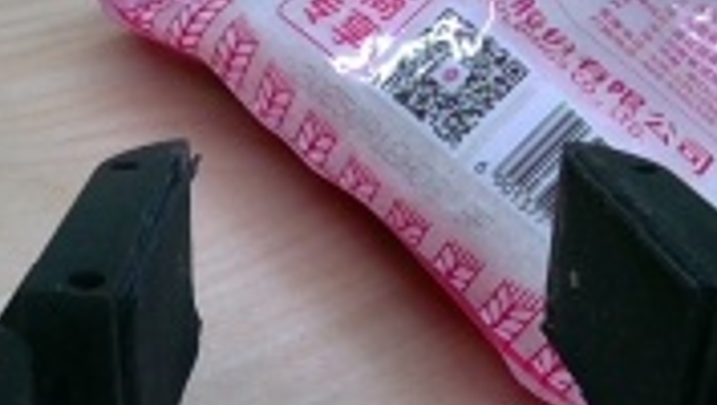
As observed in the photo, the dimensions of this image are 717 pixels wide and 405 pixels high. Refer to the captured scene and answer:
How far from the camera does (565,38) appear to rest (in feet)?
0.59

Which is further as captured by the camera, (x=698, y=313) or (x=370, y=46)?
(x=370, y=46)

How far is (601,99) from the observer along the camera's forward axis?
0.17m

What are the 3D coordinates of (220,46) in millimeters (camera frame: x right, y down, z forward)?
(-29, -32, 182)

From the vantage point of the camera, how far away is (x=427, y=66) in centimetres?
17.1

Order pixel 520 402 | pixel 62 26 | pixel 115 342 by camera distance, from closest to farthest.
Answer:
pixel 115 342 < pixel 520 402 < pixel 62 26

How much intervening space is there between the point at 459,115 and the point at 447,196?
0.02m

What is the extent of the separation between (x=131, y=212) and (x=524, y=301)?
87mm

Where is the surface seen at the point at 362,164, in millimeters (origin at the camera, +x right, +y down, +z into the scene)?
(0, -7, 169)

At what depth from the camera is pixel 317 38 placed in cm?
17.6

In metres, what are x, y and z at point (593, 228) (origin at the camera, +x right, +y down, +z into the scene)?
(0.026, 0.003, 0.099)

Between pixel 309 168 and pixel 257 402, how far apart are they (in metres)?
0.05

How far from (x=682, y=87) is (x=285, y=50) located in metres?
0.08

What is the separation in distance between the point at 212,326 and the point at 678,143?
0.313 ft

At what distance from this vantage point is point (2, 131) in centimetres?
18.2

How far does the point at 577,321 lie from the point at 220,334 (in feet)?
0.26

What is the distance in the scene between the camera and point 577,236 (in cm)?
10.4

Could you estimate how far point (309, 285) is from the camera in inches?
6.83

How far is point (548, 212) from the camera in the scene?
0.531 ft

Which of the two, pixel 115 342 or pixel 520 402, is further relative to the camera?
pixel 520 402

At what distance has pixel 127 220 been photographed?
8.8 cm

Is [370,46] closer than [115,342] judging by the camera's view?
No

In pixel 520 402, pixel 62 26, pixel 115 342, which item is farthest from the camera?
pixel 62 26
